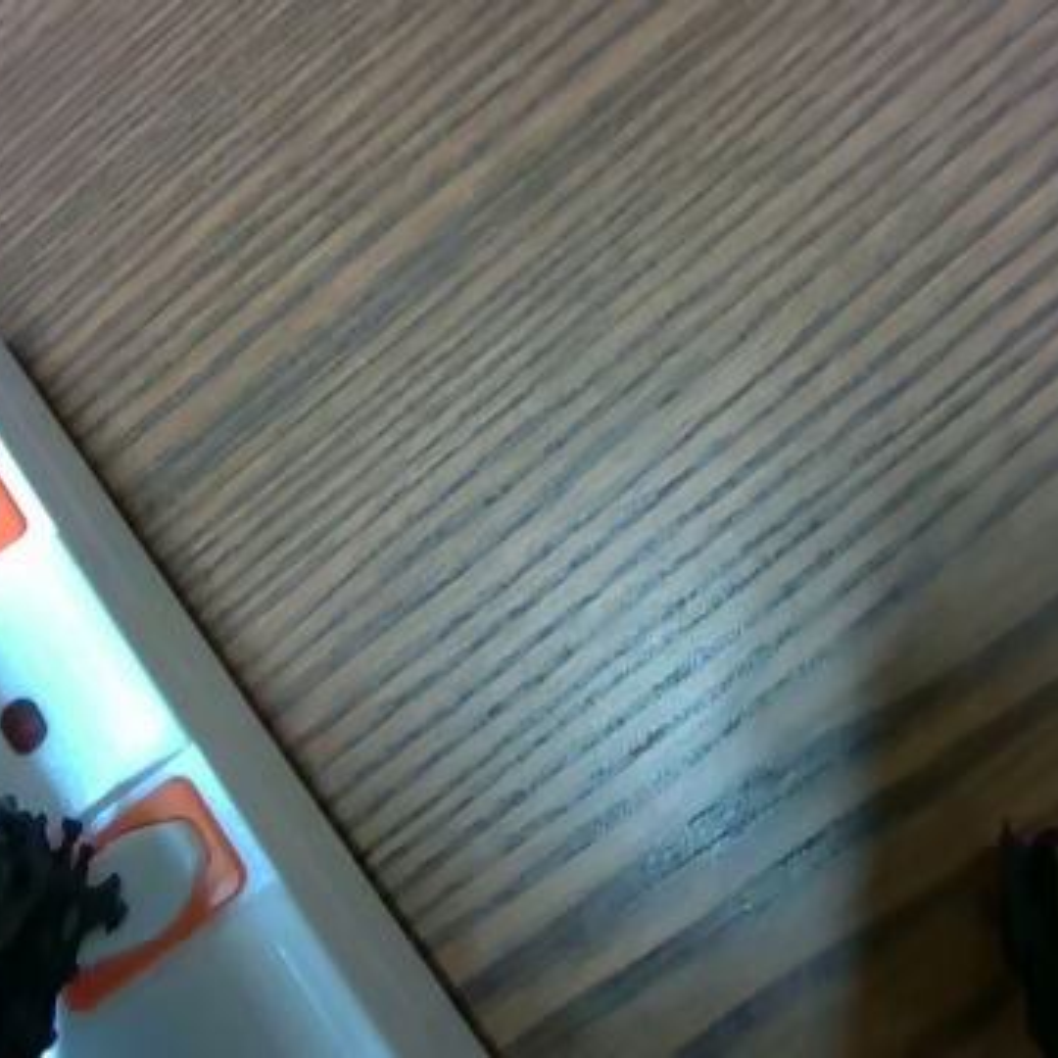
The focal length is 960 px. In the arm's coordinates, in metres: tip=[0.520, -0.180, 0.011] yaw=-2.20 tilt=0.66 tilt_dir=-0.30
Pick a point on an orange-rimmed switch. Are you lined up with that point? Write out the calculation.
Orange-rimmed switch: pixel (133, 865)
Where the gripper would land if it went straight down: (601, 846)
Offset right in the picture ≈ -0.049 m
Offset up in the picture ≈ -0.001 m
Picture right, in the arm's axes = (cos(yaw), sin(yaw)) = (cos(-2.20), sin(-2.20)) = (-0.589, -0.808)
Picture up, in the arm's axes = (-sin(yaw), cos(yaw)) = (0.808, -0.589)
Move = offset right · picture right + offset up · picture up = -0.049 · (-0.589, -0.808) + (-0.001) · (0.808, -0.589) = (0.028, 0.040) m
Target = tip + move = (0.520, -0.180) + (0.028, 0.040) = (0.548, -0.140) m
Length of the move = √(0.028² + 0.040²) = 0.049 m
Lined up (within 0.02 m)? 0.049 ≥ 0.02, so no
